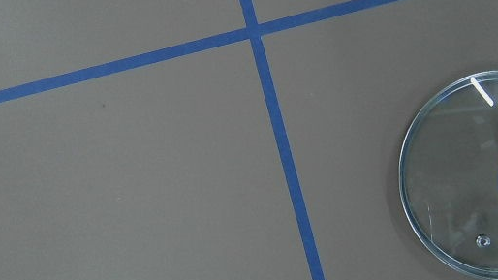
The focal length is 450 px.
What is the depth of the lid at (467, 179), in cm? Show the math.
Real span ≈ 16.4 cm
Endpoints: (467, 77), (467, 273)
Span in pixels = 273 - 77 = 196 px
Distance from the camera = focal length · real span / span in pixels = 450 · 16.4 / 196 = 37.7 cm
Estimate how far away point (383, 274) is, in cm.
37.9
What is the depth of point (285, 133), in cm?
38.2
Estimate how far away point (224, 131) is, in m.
0.382
